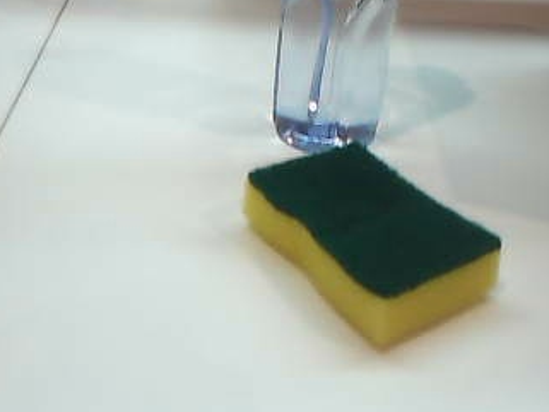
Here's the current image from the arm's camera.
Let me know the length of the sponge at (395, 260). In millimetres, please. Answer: 107
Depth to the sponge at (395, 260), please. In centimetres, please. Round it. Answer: 32
